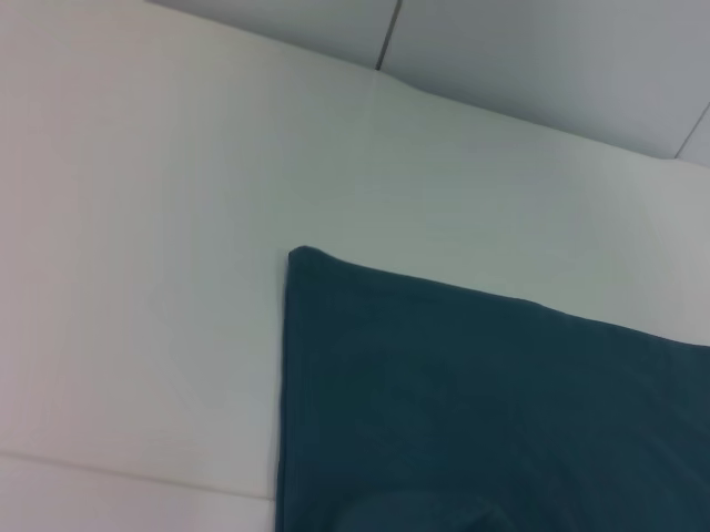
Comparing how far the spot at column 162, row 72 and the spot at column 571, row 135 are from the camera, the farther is the spot at column 571, row 135.
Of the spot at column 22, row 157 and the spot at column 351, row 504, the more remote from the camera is the spot at column 22, row 157.
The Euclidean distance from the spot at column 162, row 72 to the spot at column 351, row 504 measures 0.448 m.
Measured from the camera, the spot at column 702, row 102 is 0.803 m away.
